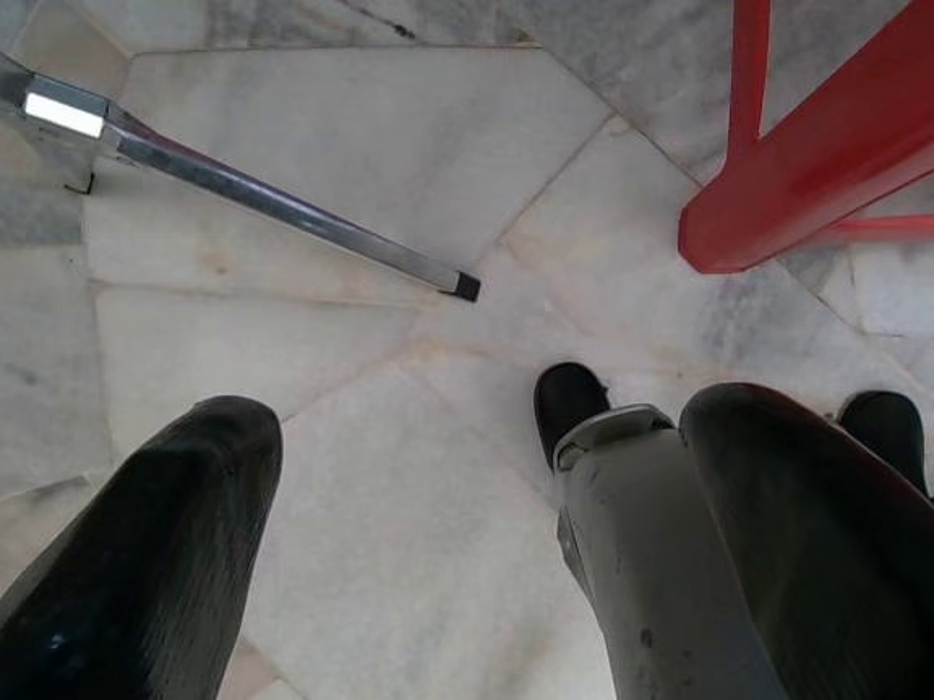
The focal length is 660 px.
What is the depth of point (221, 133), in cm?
64.3
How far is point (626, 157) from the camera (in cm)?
62.0
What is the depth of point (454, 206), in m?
0.632
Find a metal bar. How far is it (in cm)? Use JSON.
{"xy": [879, 125], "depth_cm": 35.1}
